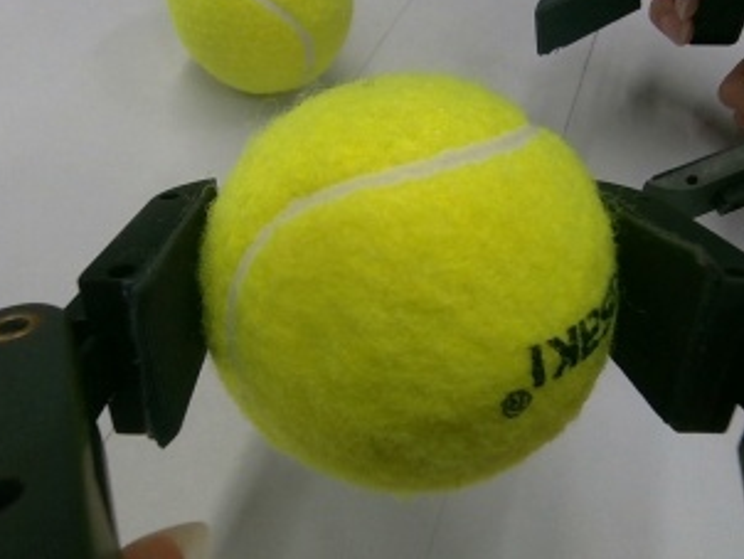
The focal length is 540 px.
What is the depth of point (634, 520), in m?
0.16
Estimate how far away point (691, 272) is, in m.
0.08
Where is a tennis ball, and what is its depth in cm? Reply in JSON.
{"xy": [410, 245], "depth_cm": 6.7}
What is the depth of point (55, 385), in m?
0.06
